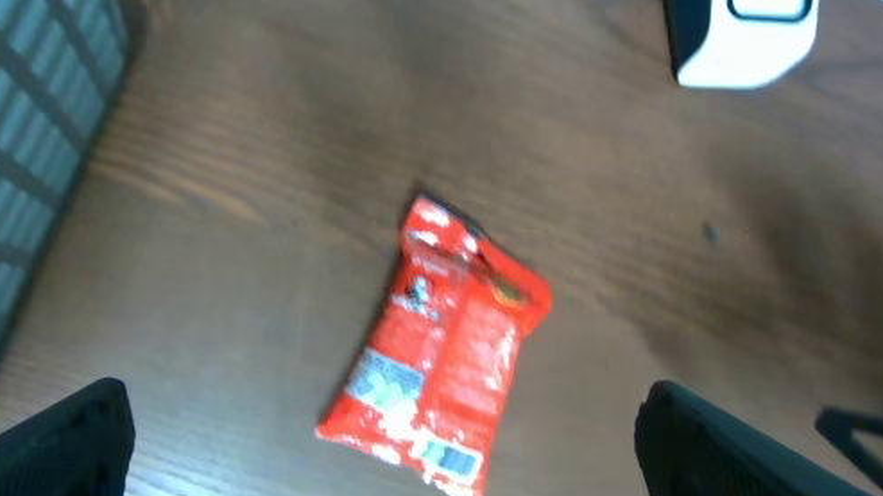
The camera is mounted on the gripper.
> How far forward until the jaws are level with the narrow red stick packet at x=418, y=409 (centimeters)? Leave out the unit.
20
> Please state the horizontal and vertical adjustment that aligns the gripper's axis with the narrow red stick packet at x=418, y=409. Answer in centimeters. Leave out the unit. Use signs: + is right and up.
(2, -20)
